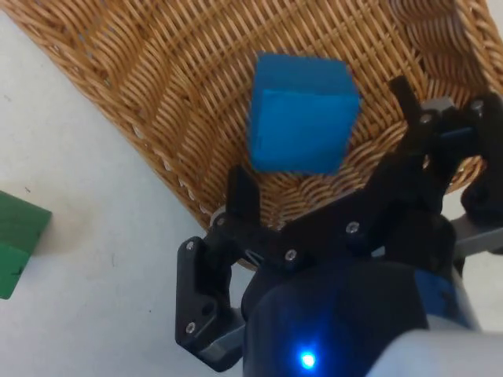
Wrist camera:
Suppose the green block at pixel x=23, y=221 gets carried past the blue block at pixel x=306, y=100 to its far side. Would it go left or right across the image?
Right
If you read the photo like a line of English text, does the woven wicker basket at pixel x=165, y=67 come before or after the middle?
Before
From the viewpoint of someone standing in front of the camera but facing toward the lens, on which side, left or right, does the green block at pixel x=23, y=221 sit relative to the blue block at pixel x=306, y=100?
Right
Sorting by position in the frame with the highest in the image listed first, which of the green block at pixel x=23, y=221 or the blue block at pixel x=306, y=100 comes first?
The blue block
